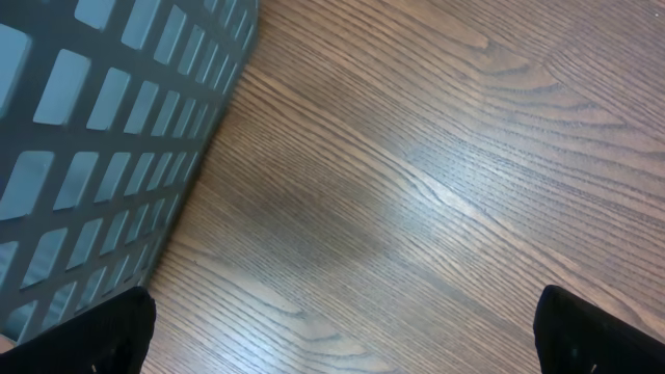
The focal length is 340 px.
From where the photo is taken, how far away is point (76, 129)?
123 mm

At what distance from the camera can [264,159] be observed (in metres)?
0.300

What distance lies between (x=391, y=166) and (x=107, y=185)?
20.7 centimetres

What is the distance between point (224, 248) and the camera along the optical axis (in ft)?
1.011

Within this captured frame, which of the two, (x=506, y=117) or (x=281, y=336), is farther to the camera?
(x=281, y=336)

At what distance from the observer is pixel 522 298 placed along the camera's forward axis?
291 millimetres

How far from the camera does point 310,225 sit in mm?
301

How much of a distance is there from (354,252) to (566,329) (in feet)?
0.730

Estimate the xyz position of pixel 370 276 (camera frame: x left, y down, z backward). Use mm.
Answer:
(-32, 79, -300)

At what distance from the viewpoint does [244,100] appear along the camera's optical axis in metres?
0.298

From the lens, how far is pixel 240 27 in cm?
23.0

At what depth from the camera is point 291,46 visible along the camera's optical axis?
292 millimetres

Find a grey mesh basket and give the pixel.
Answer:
(95,136)

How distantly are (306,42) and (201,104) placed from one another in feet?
0.380

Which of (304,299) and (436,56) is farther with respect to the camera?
(304,299)

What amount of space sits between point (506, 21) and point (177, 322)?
0.397 m

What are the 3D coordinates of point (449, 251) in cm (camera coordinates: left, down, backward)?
(-10.0, 5.5, -29.3)
